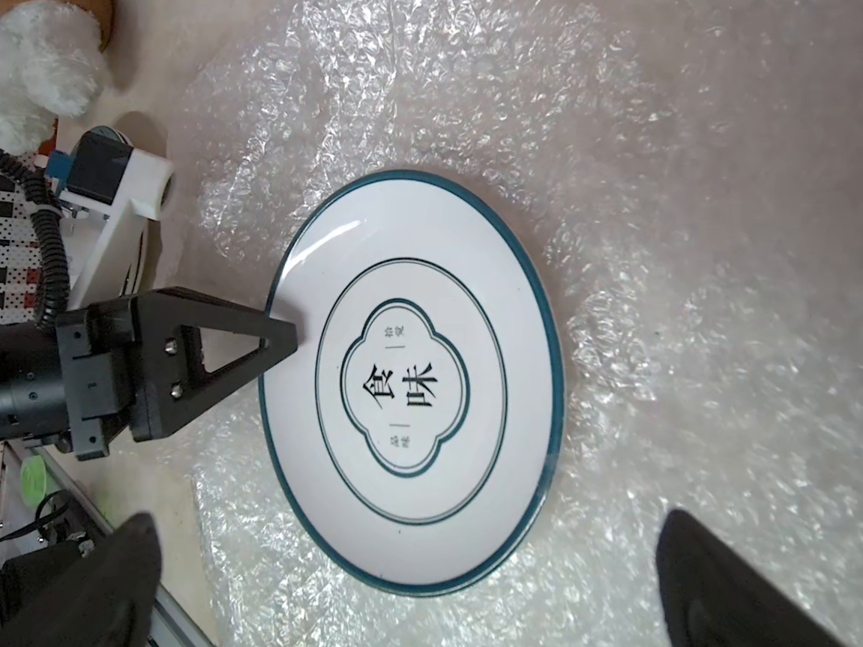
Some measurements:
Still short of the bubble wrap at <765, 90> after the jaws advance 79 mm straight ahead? yes
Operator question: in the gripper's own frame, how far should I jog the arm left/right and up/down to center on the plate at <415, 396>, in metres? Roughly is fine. 0.01 m right and 0.07 m down
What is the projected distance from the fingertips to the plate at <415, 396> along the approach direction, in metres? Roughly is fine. 0.13 m
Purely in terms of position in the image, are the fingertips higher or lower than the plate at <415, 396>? lower
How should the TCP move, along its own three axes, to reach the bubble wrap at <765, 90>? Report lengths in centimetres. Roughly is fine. 12 cm right, 6 cm up and 11 cm forward
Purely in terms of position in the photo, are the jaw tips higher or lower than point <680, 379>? lower
